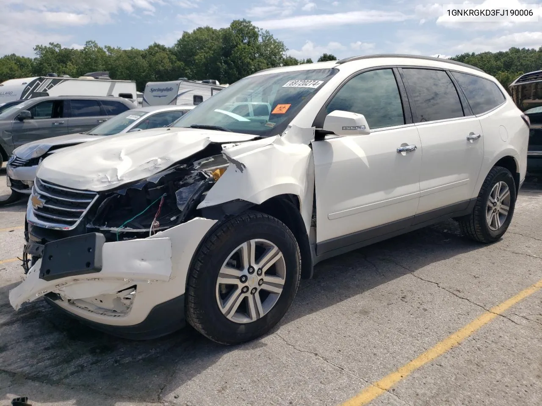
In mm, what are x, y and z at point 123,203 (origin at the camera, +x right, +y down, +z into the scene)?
(-894, 1, 2750)

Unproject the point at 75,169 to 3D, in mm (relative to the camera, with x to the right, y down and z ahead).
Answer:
(-1208, -208, 2799)

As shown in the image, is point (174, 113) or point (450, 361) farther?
point (174, 113)

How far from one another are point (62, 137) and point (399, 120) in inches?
239

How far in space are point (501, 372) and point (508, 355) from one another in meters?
0.23

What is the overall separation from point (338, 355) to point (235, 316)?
701 mm

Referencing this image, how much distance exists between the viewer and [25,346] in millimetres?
2951

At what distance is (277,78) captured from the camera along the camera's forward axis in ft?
12.9

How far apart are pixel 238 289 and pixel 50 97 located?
10.2 metres

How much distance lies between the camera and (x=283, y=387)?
8.36 ft

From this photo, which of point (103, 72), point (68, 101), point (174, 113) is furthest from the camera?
point (103, 72)

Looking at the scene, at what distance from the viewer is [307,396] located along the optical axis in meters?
2.47

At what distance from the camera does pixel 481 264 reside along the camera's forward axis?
14.6ft

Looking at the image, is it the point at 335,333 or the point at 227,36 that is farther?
the point at 227,36

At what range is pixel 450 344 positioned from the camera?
9.87 feet

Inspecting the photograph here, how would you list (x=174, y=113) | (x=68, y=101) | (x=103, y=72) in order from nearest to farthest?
1. (x=174, y=113)
2. (x=68, y=101)
3. (x=103, y=72)

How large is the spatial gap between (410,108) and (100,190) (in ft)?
8.88

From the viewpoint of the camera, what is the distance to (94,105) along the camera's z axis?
37.1 ft

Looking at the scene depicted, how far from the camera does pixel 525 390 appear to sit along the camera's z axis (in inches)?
100

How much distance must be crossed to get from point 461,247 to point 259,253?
2975mm

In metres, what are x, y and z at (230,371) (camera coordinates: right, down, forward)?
(-0.24, 1.00, 2.68)

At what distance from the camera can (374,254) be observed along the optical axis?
4.74 meters

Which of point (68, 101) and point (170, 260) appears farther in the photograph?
point (68, 101)
